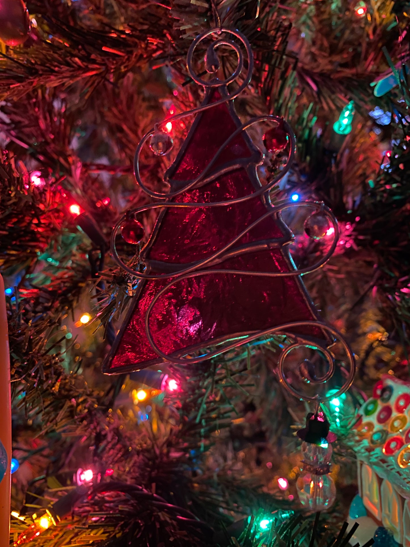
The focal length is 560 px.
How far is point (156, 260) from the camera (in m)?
0.200
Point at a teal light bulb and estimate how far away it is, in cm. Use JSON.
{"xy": [345, 120], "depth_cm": 26.8}
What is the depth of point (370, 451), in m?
0.244
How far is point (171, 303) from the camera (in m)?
0.200
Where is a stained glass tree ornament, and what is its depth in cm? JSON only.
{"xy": [218, 242], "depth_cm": 19.6}
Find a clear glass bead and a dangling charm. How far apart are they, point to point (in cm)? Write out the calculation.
Clear glass bead: at (316, 492), depth ≈ 19.4 cm
Dangling charm: at (316, 464), depth ≈ 19.8 cm
Offset in the image plane ≈ 0.8 cm
Depth offset = 19.8 - 19.4 = 0.4 cm
Total distance = √(offset in the image plane² + depth offset²) = √(0.8² + 0.4²) = 0.9 cm
